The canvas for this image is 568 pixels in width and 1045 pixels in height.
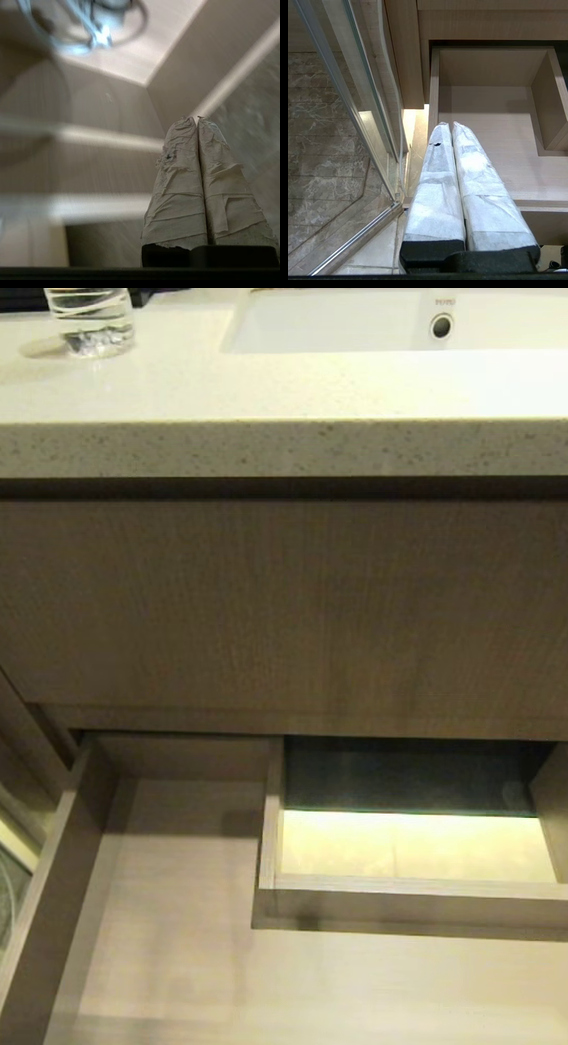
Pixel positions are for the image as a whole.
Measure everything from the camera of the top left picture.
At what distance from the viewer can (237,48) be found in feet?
0.848

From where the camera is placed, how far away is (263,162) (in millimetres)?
354

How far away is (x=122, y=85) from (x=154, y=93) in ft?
0.160

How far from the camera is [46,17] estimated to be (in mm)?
300

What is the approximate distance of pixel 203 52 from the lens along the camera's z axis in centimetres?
30.5

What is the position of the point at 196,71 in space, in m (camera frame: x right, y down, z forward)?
(0.072, -0.087, 0.314)

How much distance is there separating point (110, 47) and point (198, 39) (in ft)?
0.397

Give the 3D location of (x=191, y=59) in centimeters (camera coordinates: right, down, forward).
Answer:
(6.7, -10.5, 32.5)

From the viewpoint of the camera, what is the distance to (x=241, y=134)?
1.298ft

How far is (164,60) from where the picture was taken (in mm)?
376

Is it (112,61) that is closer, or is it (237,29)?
(237,29)

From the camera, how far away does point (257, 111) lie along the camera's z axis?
1.224 ft

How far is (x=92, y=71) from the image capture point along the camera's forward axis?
1.199 ft

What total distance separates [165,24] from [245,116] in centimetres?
18.8

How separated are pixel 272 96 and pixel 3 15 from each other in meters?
0.358
